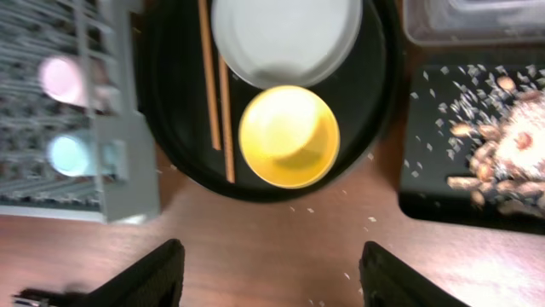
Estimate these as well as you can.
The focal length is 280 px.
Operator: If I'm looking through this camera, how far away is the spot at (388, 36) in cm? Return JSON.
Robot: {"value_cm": 32.6}
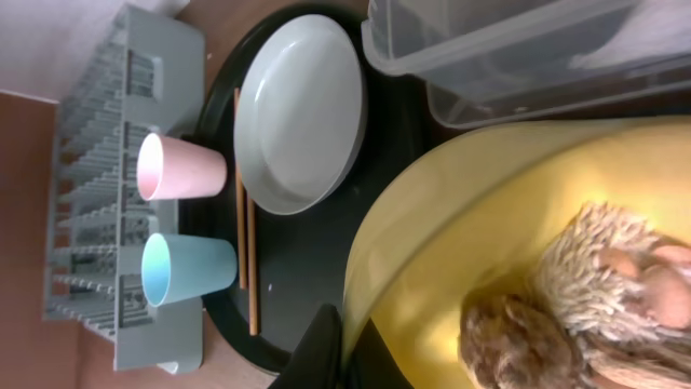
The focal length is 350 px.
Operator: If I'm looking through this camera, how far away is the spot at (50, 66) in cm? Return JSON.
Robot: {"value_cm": 76.0}
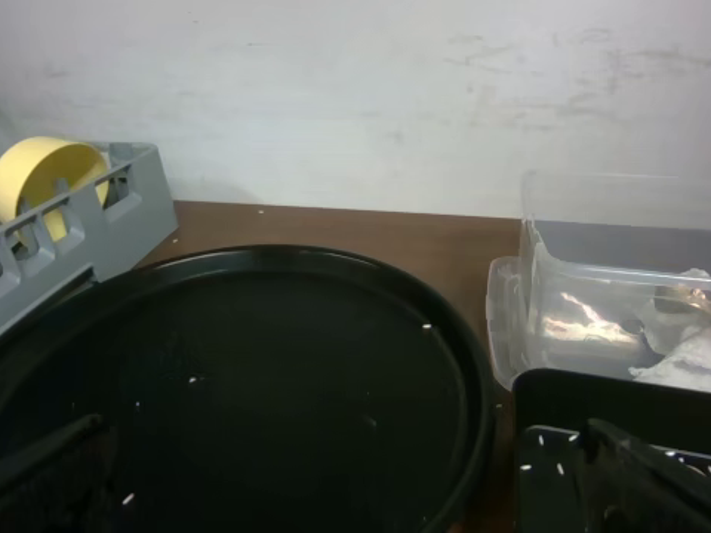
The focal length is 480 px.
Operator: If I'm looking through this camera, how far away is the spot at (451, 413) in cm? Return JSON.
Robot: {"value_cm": 32.0}
